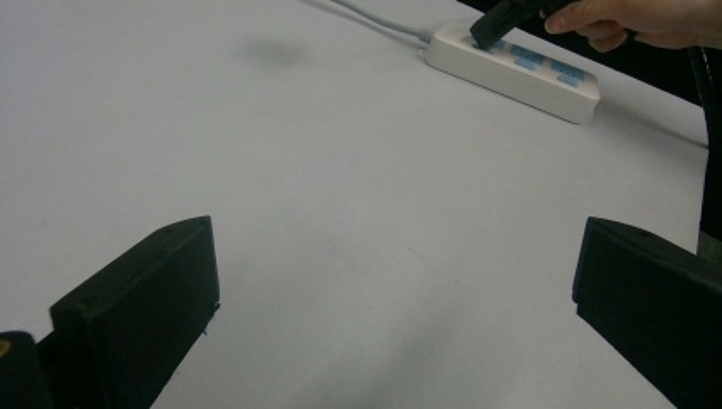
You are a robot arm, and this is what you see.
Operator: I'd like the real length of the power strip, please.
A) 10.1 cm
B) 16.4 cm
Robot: B)
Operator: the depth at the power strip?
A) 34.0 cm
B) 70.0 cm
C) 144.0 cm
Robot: A)
